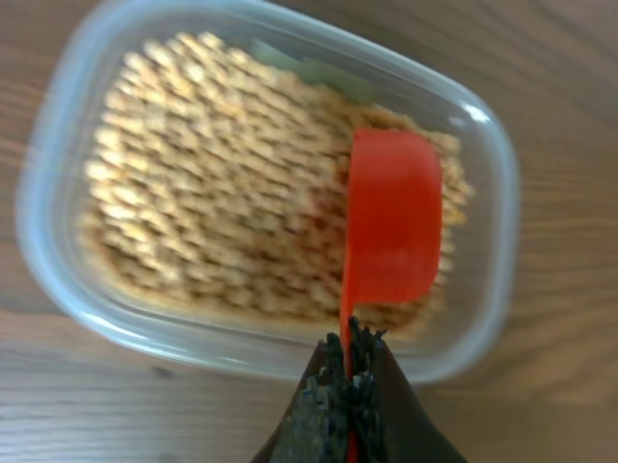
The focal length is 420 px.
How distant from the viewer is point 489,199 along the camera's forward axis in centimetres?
16.5

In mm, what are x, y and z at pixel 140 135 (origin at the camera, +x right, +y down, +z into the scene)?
(-54, -31, 139)

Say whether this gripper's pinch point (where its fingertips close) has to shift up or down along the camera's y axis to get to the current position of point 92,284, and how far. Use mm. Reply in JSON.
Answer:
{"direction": "up", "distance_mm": 19}

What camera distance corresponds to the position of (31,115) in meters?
0.19

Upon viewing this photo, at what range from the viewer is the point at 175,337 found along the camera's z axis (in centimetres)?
12.8

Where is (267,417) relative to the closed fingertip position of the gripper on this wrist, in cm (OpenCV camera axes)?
(-2.6, 5.3, 10.3)

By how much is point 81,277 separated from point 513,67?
0.28 m

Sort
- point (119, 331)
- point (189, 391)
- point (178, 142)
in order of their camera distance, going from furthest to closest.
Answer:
point (189, 391)
point (178, 142)
point (119, 331)

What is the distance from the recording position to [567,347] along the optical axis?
0.839 feet

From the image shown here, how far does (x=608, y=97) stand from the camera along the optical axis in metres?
0.30

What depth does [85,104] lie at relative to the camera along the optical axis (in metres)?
0.13

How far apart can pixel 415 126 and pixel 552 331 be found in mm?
174

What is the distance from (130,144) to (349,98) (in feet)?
0.27

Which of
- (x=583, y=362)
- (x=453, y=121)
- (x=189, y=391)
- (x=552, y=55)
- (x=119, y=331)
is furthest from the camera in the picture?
(x=552, y=55)

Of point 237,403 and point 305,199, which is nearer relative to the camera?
point 305,199

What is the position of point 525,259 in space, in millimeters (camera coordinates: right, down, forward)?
(138, 18, 255)

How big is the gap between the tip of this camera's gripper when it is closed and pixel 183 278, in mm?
72

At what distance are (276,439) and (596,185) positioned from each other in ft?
1.02

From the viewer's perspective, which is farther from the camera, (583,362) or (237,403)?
(583,362)

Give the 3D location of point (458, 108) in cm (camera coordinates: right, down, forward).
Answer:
(6.1, -5.0, 16.5)

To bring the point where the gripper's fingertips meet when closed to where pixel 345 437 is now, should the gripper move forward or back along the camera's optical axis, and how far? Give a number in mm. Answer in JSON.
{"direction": "back", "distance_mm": 32}

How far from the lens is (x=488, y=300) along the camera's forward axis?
0.16m

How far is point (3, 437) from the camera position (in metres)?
0.17

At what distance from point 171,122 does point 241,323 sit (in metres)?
0.07

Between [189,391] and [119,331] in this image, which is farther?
[189,391]

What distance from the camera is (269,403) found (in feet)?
0.65

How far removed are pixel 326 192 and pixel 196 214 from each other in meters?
0.05
